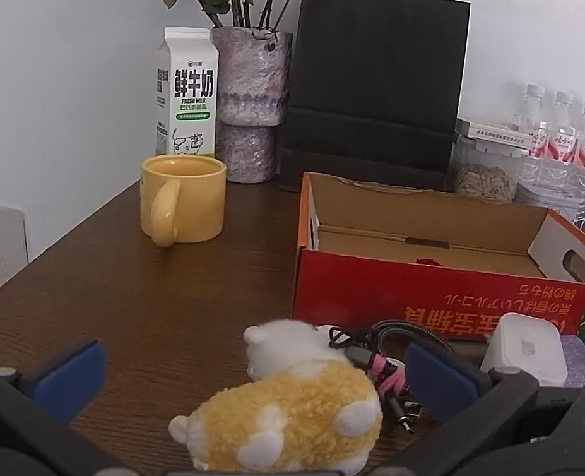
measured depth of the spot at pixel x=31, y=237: 0.93 m.
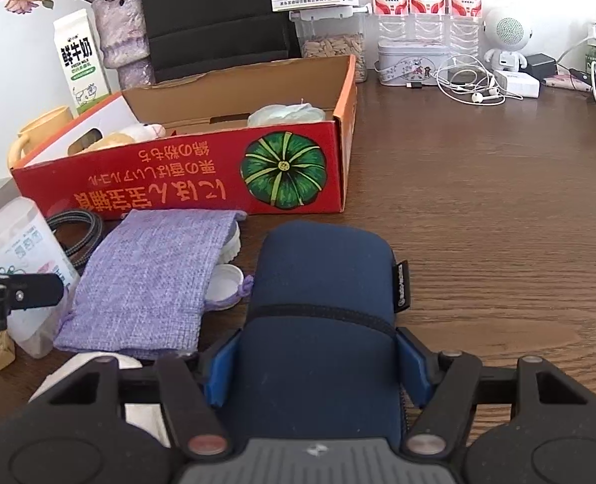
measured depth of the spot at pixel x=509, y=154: 0.31 m.
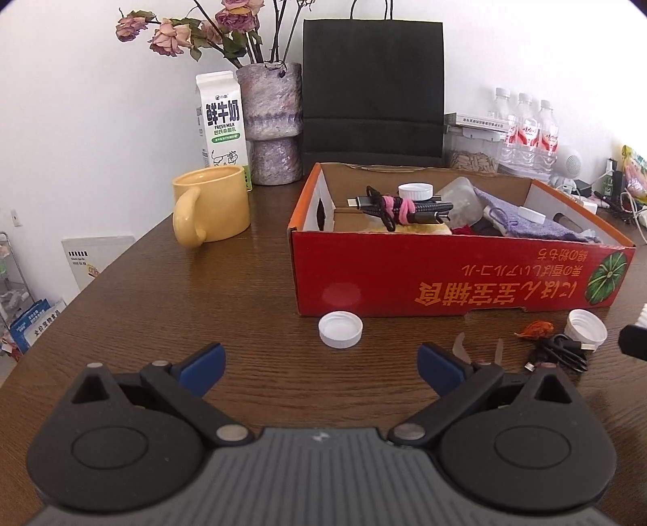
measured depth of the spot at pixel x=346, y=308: 0.22 m.
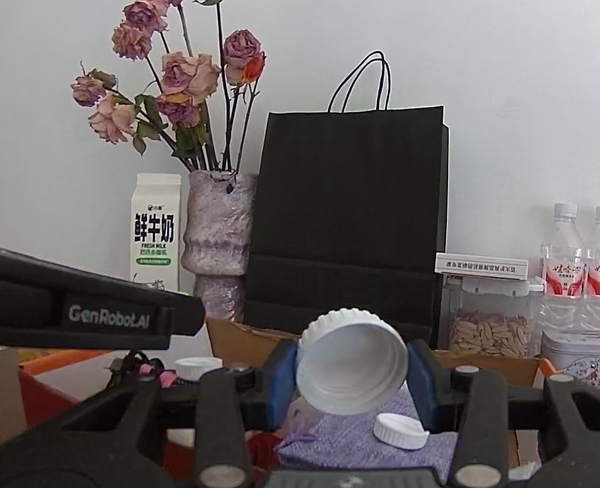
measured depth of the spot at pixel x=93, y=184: 0.89 m.
